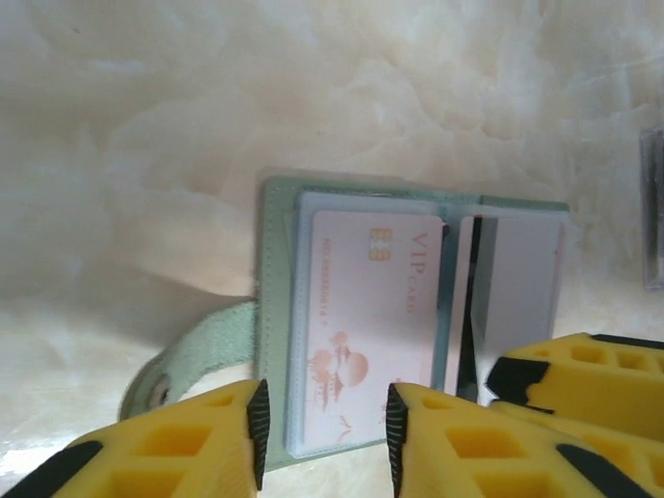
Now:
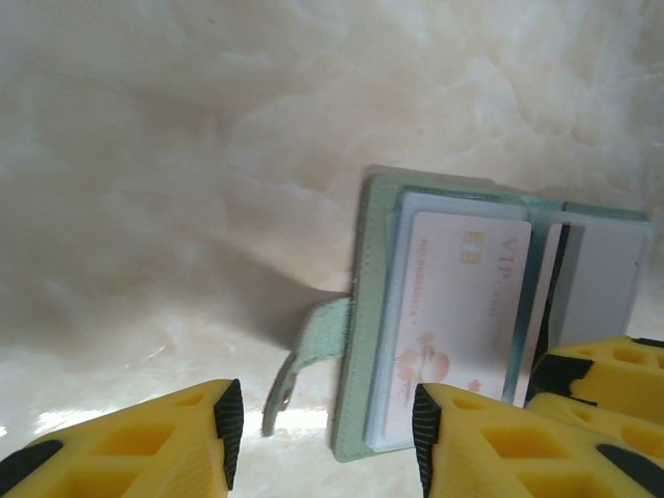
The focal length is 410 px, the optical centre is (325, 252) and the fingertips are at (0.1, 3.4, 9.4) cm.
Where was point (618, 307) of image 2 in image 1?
[543, 297]
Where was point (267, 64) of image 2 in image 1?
[142, 72]
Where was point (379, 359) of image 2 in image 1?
[291, 362]
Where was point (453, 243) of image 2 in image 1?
[359, 240]
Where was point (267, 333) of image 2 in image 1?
[162, 343]
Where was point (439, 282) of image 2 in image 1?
[347, 281]
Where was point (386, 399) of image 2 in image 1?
[302, 403]
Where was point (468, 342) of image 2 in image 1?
[386, 341]
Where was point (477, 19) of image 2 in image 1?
[368, 21]
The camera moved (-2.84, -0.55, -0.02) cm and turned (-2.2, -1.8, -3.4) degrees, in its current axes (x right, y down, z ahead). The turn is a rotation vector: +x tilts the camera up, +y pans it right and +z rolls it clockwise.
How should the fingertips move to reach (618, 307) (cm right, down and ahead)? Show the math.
In image 1: (543, 297)
Lens distortion: small
With the camera's turn undone = (543, 297) rotated by (2.2, 1.8, 3.4) degrees = (556, 295)
Parallax in x = 556 − 618 = -62 px
Pixels from centre = 556 − 325 = 231 px
Depth = (focal length × move right − pixels from centre × move ahead) / parallax = (410 × (-2.84) − 231 × (-0.02)) / (-62) = (-1164.4 − (-4.62)) / (-62) = -1159.78 / (-62) = 18.7 cm
Right of the camera ≈ 13.6 cm
Down from the camera ≈ 2.6 cm
From the fingertips = (right, down, depth) − fingertips = (13.6, 2.6, 18.7) − (0.1, 3.4, 9.4) = (13.5, -0.8, 9.3) cm
Would the fingertips close on that exact spot? no
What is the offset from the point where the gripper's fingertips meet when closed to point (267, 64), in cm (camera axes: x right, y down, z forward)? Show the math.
In image 1: (142, 72)
Lens distortion: small
With the camera's turn undone = (142, 72) rotated by (2.2, 1.8, 3.4) degrees = (166, 45)
Parallax in x = 166 − 267 = -101 px
Pixels from centre = 166 − 325 = -159 px
Depth = (focal length × move right − pixels from centre × move ahead) / parallax = (410 × (-2.84) − (-159) × (-0.02)) / (-101) = (-1164.4 − 3.18) / (-101) = -1167.58 / (-101) = 11.6 cm
Right of the camera = (x − centre x) × depth / focal length = (267 − 325) × 11.6 / 410 = -1.6 cm
Down from the camera = (y − centre y) × depth / focal length = (64 − 252) × 11.6 / 410 = -5.3 cm
From the fingertips = (right, down, depth) − fingertips = (-1.6, -5.3, 11.6) − (0.1, 3.4, 9.4) = (-1.7, -8.7, 2.2) cm
Would the fingertips close on that exact spot? no
